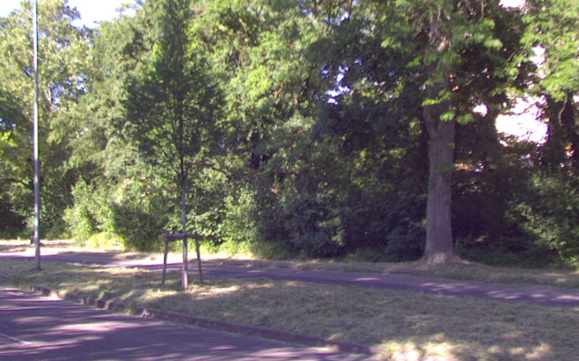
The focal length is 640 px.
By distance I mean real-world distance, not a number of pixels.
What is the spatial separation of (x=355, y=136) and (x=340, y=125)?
0.74 meters

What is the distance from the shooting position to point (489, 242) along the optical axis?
790 inches

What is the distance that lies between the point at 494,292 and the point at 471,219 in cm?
807

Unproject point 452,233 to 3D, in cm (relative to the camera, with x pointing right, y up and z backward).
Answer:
(427, -137, -1702)

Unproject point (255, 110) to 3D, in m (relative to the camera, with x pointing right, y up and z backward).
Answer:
(-1.47, 2.89, -26.99)

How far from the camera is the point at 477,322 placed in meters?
9.16

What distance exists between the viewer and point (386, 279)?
636 inches

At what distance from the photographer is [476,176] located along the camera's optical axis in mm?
22958

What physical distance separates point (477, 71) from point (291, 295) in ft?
30.2

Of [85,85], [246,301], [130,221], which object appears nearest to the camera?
[246,301]

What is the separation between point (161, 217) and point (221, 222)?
2.90 metres

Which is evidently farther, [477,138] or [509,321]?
[477,138]

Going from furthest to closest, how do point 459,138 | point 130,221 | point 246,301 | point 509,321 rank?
point 130,221 > point 459,138 > point 246,301 > point 509,321

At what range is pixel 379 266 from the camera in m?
17.7

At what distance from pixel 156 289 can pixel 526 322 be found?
7.81m

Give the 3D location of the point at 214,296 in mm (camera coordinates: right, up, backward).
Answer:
(-1490, -2247, -12472)

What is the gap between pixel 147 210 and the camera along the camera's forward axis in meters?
30.4

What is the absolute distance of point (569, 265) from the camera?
18366 mm

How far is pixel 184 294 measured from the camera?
1235 centimetres

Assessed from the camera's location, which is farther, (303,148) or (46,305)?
(303,148)

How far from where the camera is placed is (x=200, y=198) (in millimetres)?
25824

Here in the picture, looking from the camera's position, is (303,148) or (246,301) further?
(303,148)

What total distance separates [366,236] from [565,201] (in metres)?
5.84
